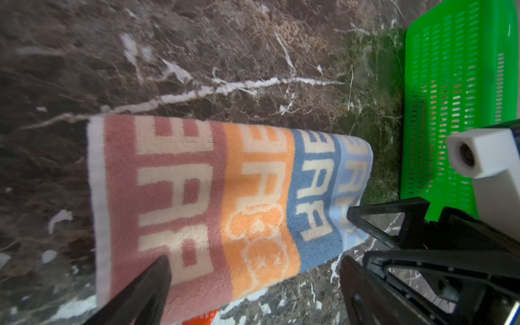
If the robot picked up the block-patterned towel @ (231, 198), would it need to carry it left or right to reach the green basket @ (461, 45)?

right

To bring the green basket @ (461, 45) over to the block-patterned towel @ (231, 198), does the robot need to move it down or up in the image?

down

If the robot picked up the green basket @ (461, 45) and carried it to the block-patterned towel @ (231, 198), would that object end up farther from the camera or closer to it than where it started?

closer

